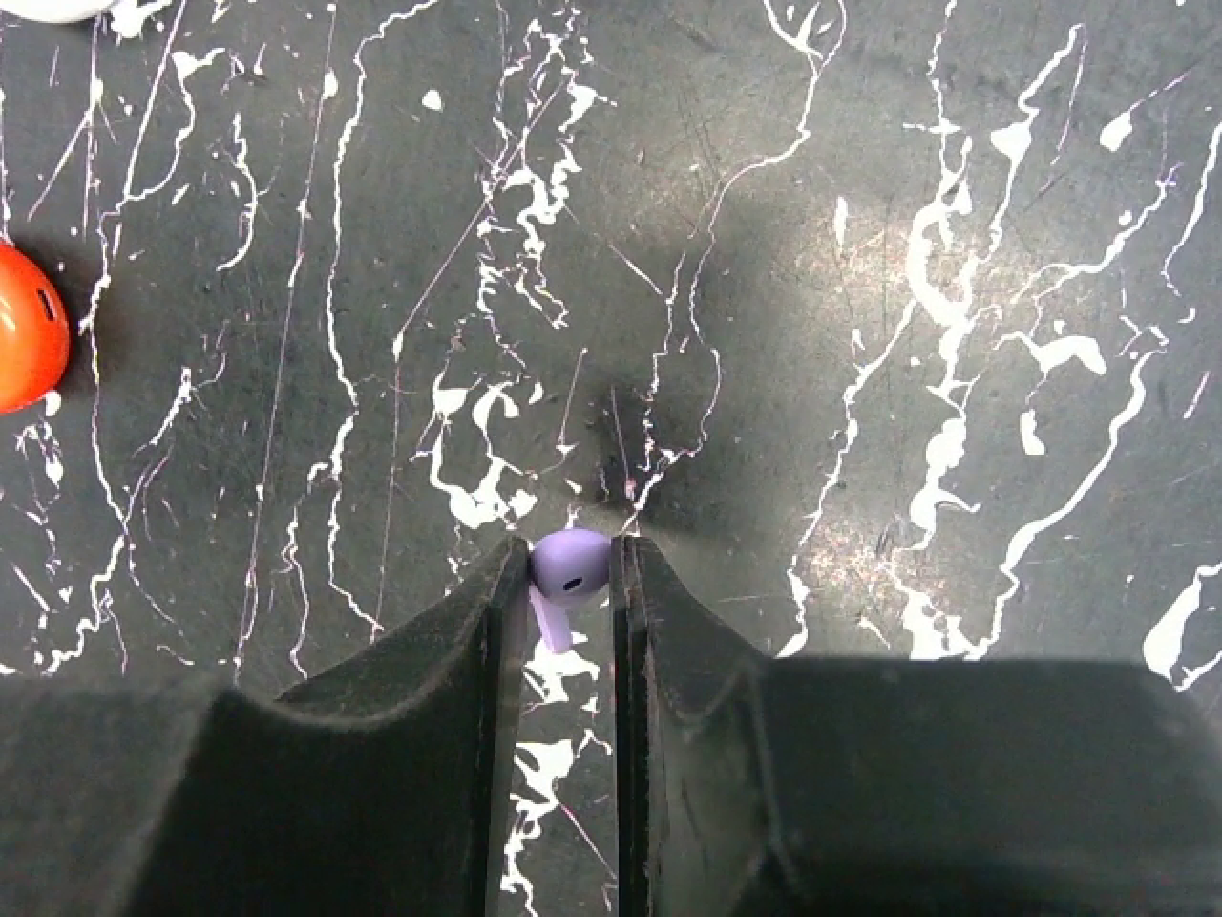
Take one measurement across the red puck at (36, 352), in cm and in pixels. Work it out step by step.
Physical span ≈ 3.8 cm
Edges: (36, 264), (36, 402)
Apparent span = 402 − 264 = 138 px
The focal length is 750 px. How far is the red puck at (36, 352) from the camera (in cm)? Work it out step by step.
Depth = focal length × physical span ÷ apparent span = 750 × 3.8 ÷ 138 = 20.7 cm
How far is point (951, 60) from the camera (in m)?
0.16
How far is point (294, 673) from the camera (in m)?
0.23
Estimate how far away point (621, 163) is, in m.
0.18
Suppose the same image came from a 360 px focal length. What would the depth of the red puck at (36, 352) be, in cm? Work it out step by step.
Depth = focal length × physical span ÷ apparent span = 360 × 3.8 ÷ 138 = 9.9 cm
